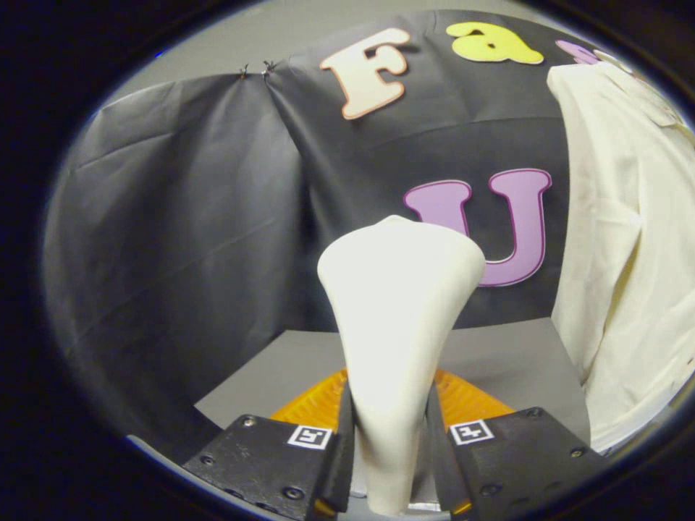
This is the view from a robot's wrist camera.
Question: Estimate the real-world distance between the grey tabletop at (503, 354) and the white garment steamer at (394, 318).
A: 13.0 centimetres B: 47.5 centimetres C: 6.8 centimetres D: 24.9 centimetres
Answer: D

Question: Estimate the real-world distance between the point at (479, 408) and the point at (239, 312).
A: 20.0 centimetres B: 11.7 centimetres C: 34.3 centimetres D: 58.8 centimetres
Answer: D

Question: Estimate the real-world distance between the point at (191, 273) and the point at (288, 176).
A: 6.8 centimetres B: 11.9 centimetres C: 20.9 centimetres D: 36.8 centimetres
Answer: D

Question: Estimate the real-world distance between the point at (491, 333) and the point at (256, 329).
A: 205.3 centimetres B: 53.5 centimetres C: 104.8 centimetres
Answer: B

